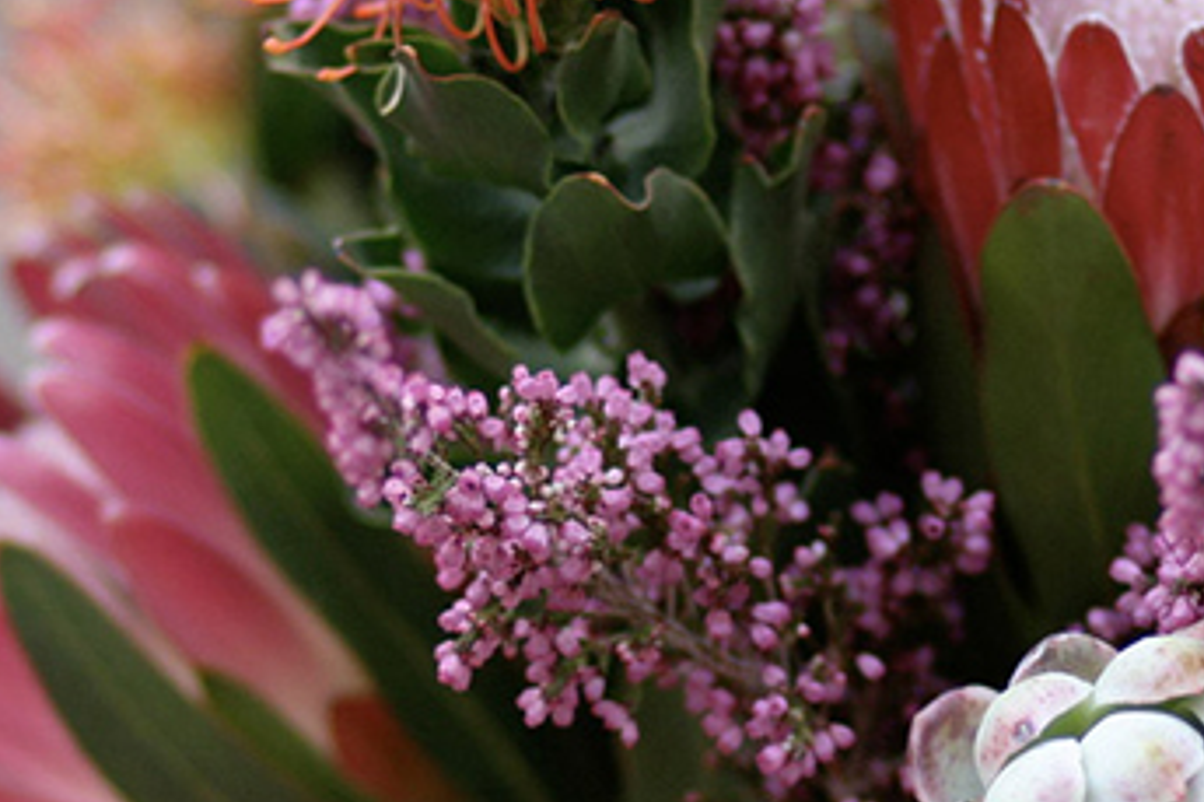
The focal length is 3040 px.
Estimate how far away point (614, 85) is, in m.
0.466
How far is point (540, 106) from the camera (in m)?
0.470
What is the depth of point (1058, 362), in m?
0.480
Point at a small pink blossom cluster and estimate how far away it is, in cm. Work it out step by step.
Pixel: (631, 541)
Edges: (267, 344), (883, 660)
Size in pixels = √((883 − 267)² + (660 − 344)²) = 692 px
Real size ≈ 10.2 cm
Distance = focal length × real size / size in pixels = 3040 × 10.2 / 692 = 44.8 cm
